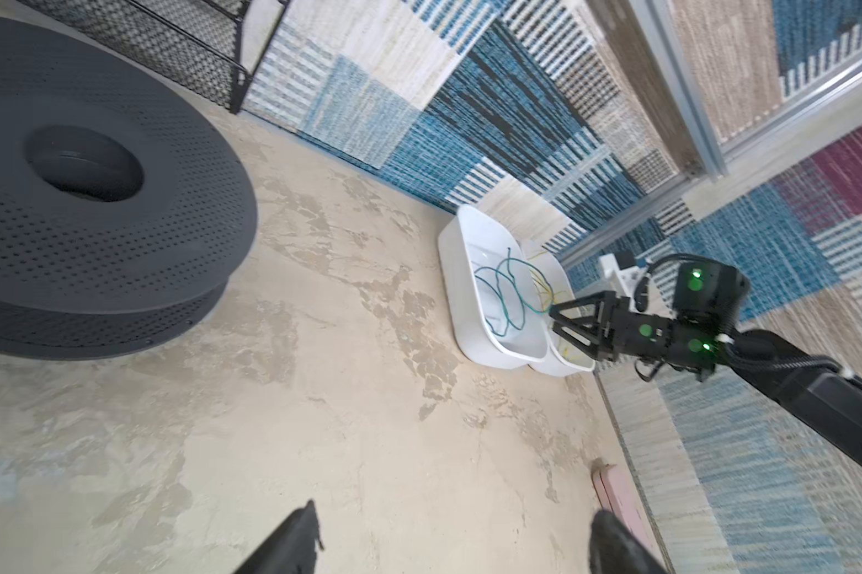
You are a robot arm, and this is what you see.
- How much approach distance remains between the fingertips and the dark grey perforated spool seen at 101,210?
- 17.8 cm along the approach axis.
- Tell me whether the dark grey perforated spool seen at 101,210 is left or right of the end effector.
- From what I can see, left.
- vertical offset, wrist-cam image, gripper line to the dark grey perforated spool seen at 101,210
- Nudge it 4.1 cm up.
